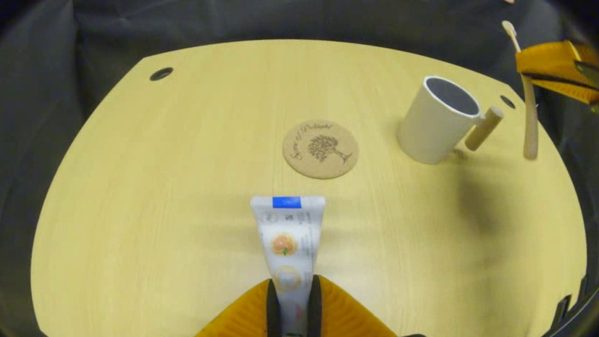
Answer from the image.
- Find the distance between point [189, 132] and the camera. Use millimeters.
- The z-distance from the camera to point [189, 132] is 305 mm.
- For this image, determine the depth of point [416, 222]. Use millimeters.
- The camera sees point [416, 222] at a depth of 238 mm.
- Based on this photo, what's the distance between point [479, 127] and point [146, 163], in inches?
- Taking depth into account, point [479, 127] and point [146, 163] are 18.4 in apart.
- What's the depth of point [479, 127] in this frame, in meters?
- The depth of point [479, 127] is 0.239 m.
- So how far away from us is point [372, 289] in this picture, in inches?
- From the lens, point [372, 289] is about 7.6 in away.
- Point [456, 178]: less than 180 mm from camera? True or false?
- false
